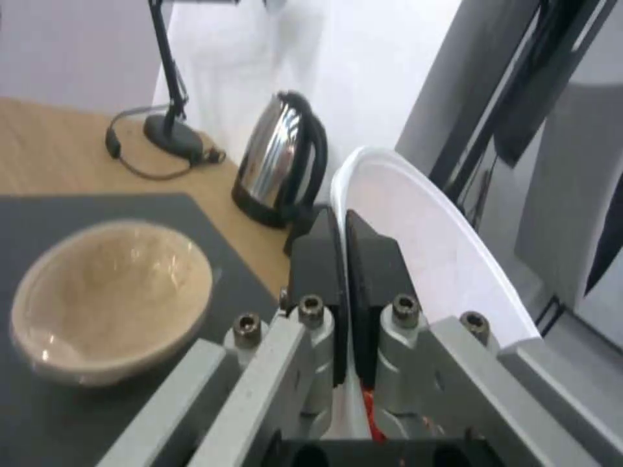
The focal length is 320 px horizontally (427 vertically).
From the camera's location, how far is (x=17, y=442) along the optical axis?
265mm

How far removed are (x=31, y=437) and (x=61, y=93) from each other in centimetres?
99.3

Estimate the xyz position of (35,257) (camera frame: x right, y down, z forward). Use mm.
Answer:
(-350, 23, 393)

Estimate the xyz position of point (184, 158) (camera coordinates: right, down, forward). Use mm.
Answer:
(-327, -143, 797)

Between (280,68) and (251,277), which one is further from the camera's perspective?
(280,68)

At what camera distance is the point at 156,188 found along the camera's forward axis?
0.641 meters

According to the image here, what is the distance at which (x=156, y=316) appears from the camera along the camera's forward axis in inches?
15.58

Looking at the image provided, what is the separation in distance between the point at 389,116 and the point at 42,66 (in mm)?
994

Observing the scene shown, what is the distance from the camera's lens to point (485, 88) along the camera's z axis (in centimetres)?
70.9

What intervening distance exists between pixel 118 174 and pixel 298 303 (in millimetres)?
649

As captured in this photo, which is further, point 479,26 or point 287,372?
point 479,26

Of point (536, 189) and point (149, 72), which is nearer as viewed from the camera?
point (149, 72)

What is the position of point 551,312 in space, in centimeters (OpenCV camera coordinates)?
(153.4, 38.4, 202.3)

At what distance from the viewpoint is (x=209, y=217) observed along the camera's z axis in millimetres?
666

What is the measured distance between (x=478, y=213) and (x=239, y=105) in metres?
2.023

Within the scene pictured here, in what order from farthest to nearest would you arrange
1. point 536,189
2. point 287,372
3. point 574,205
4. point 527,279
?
point 527,279 > point 536,189 > point 574,205 > point 287,372

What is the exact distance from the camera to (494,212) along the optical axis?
2377 mm

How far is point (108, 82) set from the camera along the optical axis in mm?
1030

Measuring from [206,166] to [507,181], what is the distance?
2262 mm

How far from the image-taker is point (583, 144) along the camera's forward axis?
1.268m

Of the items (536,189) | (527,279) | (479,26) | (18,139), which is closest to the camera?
(18,139)

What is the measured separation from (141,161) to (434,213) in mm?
672

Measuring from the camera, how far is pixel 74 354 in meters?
0.308
